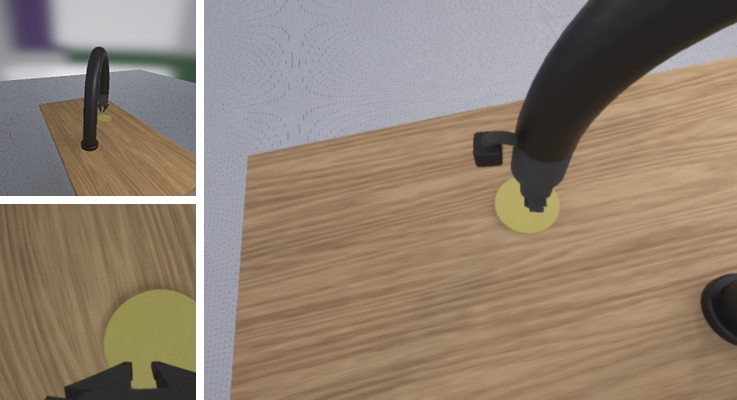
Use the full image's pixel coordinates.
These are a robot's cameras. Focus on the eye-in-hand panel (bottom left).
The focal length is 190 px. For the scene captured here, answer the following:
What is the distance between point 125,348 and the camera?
16.3cm

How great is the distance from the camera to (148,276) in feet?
0.51

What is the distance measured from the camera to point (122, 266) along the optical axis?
15.9cm

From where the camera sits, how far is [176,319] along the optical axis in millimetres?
152

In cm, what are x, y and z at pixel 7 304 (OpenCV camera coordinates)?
(-9.4, 0.3, 18.5)

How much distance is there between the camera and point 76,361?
7.00 inches

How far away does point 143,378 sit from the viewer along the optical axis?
6.45 inches

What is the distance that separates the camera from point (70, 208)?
0.530ft

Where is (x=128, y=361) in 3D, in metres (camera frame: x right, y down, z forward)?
(0.026, 0.053, 0.164)

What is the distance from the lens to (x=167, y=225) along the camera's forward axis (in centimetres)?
14.8
